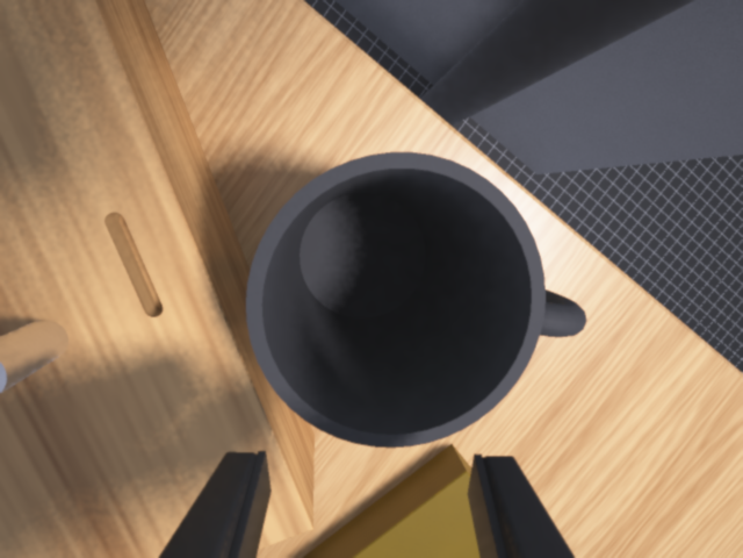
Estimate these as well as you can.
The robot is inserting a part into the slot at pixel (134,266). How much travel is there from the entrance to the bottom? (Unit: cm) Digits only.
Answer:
1.0
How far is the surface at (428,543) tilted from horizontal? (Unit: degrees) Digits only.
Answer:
0
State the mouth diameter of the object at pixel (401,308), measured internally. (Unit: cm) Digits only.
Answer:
6.7
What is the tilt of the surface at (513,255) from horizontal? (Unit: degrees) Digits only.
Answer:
89
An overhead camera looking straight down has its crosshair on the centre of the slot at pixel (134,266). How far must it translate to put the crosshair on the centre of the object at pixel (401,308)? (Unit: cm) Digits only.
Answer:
7.5
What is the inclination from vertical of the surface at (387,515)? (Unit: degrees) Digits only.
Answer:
0
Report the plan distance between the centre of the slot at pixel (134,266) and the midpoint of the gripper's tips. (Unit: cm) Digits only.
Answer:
7.2
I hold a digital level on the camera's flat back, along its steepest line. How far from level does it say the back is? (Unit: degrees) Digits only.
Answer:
12
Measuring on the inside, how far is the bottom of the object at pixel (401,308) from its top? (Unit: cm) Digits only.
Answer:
9.6
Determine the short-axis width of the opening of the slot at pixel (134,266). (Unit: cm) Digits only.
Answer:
0.6
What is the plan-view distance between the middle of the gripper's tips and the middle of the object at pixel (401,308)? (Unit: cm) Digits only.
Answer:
2.9
